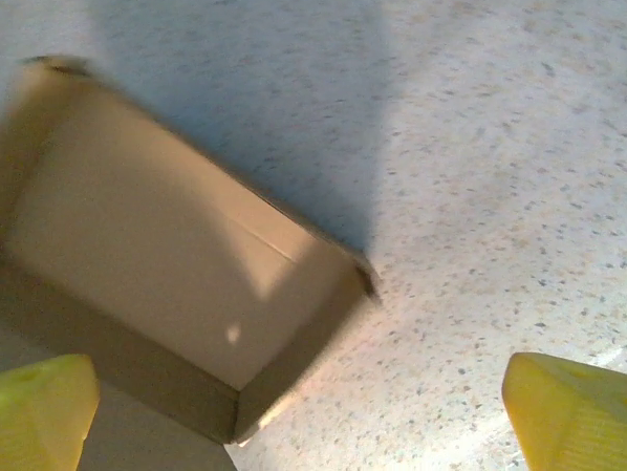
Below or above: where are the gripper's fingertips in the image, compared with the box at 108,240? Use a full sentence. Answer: In the image, the gripper's fingertips are below the box at 108,240.
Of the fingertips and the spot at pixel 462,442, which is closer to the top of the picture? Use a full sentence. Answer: The fingertips are closer to the top edge than the spot at pixel 462,442.
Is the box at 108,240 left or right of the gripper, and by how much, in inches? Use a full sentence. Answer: The lateral move that lines the hand up with the box at 108,240 is 4.8 inches left.
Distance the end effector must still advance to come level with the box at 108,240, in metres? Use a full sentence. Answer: The remaining forward travel before the fingers are even with the box at 108,240 is 0.164 metres.
